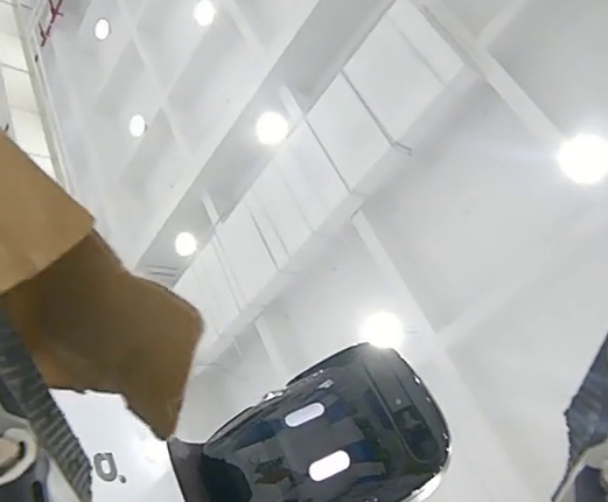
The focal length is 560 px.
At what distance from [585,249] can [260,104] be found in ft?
11.533

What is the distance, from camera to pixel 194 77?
6446mm

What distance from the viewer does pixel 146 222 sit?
6.908 m

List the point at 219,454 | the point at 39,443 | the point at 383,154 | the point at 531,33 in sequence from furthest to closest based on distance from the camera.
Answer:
the point at 383,154
the point at 531,33
the point at 219,454
the point at 39,443

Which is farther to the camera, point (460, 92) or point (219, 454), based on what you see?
point (460, 92)

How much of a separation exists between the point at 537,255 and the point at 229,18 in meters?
4.137

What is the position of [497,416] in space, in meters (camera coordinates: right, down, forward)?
(1.390, 1.179, 3.878)

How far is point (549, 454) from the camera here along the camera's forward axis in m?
3.565

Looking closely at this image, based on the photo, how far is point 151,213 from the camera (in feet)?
22.524

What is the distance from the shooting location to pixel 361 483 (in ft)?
1.594

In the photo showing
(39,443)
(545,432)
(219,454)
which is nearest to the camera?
(39,443)

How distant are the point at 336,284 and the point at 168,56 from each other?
360.5 cm

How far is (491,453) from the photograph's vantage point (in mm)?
3840

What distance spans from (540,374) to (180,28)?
217.85 inches

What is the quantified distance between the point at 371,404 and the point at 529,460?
145.04 inches

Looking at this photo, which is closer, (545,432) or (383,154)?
(545,432)

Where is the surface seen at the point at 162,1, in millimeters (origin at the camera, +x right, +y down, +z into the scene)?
(-1649, -2906, 6779)

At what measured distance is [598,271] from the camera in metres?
3.601

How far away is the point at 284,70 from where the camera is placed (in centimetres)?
567.7

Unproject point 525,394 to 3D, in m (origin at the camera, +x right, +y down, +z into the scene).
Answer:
(1.543, 0.989, 3.769)

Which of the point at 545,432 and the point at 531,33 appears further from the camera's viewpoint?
the point at 531,33

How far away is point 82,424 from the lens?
34.0 centimetres

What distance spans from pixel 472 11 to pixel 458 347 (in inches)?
107.94
